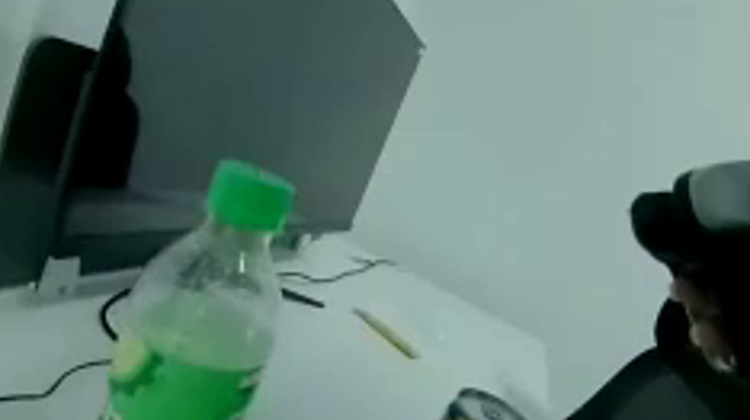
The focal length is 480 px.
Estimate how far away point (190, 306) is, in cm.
16.2
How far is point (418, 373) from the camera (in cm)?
69.1
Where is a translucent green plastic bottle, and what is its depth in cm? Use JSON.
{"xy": [181, 354], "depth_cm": 16.1}
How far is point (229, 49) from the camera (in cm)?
40.2
